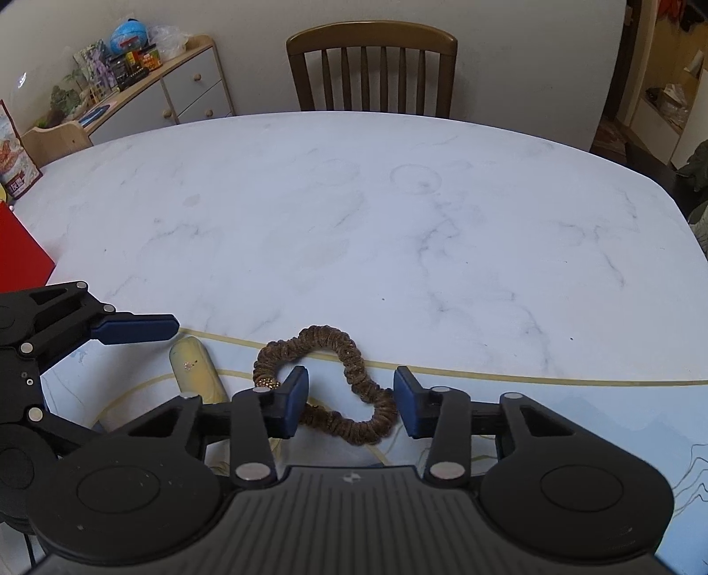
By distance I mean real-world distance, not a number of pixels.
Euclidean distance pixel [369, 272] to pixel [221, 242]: 12.2 cm.
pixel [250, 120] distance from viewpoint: 37.1 cm.
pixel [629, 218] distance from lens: 23.3 cm.
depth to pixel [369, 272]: 22.0 cm.
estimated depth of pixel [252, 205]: 27.1 cm.
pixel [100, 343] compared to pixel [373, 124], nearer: Pixel [100, 343].
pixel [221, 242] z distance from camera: 24.9 cm.
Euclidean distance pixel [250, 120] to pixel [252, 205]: 18.4 cm.
